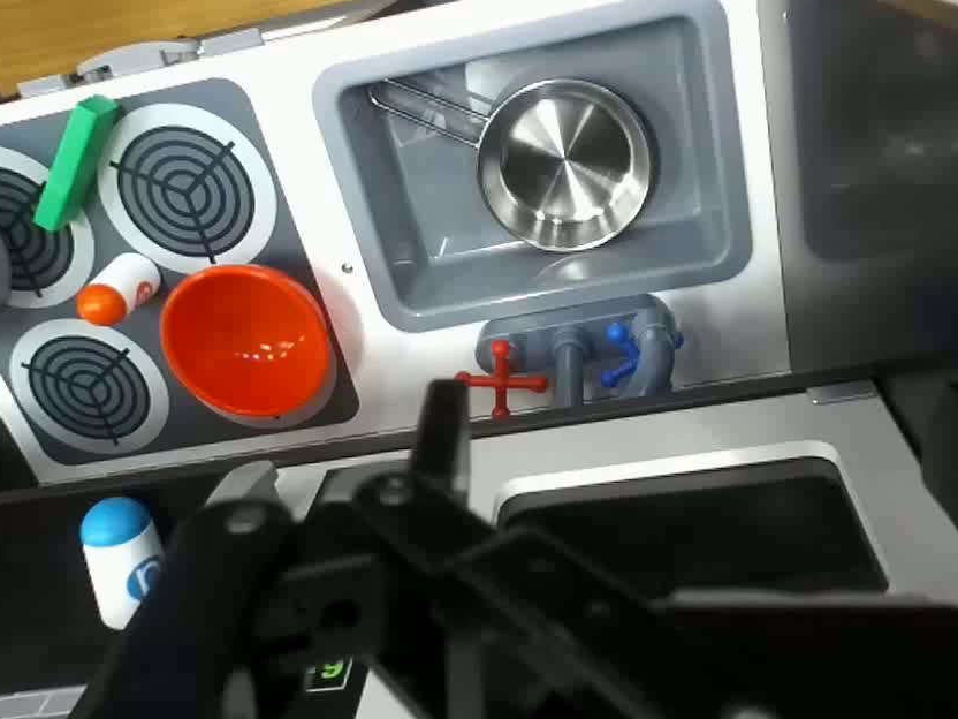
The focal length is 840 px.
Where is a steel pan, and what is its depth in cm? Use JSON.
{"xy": [564, 167], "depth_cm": 58.5}
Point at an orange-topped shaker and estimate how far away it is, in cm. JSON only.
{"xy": [119, 288], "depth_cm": 54.3}
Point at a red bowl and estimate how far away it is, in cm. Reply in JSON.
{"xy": [246, 341], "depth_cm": 57.9}
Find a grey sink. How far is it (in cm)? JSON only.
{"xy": [731, 138], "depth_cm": 51.8}
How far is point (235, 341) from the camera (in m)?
0.576
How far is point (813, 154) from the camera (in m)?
0.462
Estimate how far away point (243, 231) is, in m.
0.562
